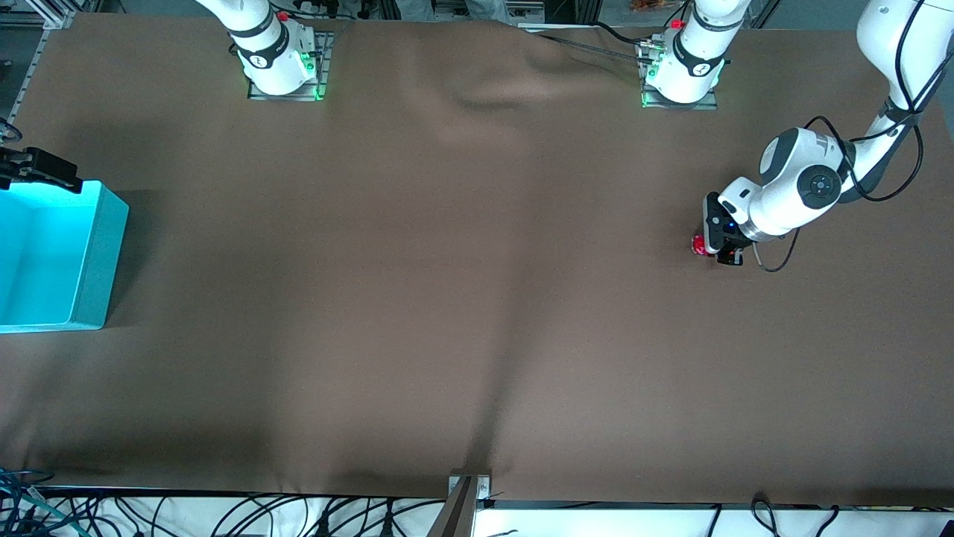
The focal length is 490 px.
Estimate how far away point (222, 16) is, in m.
1.041
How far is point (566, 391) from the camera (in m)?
1.019
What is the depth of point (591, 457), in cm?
97.9
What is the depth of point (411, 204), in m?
1.157
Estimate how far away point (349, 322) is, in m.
1.066
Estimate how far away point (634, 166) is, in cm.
118.5
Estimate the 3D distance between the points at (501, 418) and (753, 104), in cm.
100.9
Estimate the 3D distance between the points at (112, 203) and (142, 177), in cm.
10.5
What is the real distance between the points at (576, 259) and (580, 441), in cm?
39.2
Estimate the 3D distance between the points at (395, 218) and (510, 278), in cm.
30.5
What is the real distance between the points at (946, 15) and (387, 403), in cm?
107.7
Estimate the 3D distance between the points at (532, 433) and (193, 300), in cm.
79.6
